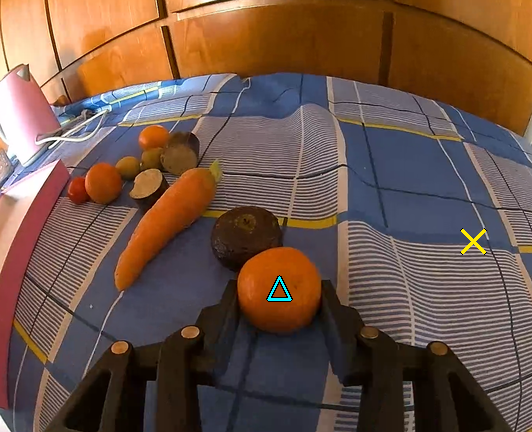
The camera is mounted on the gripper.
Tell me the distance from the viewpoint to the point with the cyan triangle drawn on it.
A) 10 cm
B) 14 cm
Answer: A) 10 cm
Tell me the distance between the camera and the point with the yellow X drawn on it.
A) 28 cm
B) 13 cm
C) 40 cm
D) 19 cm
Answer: B) 13 cm
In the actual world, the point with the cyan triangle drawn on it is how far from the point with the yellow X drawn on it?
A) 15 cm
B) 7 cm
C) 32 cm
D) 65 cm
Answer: A) 15 cm
